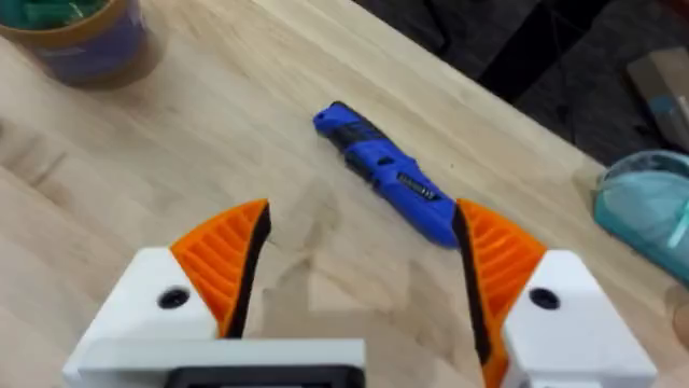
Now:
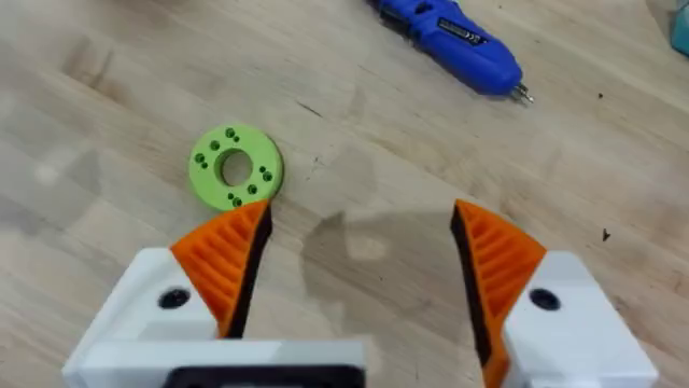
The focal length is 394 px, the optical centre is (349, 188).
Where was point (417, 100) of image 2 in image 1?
[372, 242]
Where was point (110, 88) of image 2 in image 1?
[52, 190]
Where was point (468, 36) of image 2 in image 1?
[424, 191]
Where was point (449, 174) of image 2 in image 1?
[397, 320]
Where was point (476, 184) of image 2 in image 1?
[423, 334]
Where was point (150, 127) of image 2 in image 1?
[87, 237]
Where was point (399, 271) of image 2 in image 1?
out of view
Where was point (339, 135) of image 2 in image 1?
[291, 268]
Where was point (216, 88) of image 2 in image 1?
[171, 205]
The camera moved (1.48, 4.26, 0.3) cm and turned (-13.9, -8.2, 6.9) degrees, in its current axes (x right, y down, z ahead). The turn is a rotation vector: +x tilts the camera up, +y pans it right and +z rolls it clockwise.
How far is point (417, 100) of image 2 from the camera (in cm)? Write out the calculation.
In image 1: (372, 242)
Lens distortion: small
With the camera's turn undone = (372, 242) rotated by (13.9, 8.2, -6.9) degrees = (430, 139)
Parallax in y = 139 - 100 = 39 px
Pixels from centre = 139 - 188 = -49 px
Depth = (focal length × move down - pixels from centre × move ahead) / parallax = (394 × 4.26 - (-49) × 0.3) / 39 = (1678.44 - (-14.7)) / 39 = 1693.14 / 39 = 43.4 cm
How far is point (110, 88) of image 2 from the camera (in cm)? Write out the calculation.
In image 1: (52, 190)
Lens distortion: small
With the camera's turn undone = (52, 190) rotated by (13.9, 8.2, -6.9) degrees = (125, 127)
Parallax in y = 127 - 88 = 39 px
Pixels from centre = 127 - 188 = -61 px
Depth = (focal length × move down - pixels from centre × move ahead) / parallax = (394 × 4.26 - (-61) × 0.3) / 39 = (1678.44 - (-18.3)) / 39 = 1696.74 / 39 = 43.5 cm
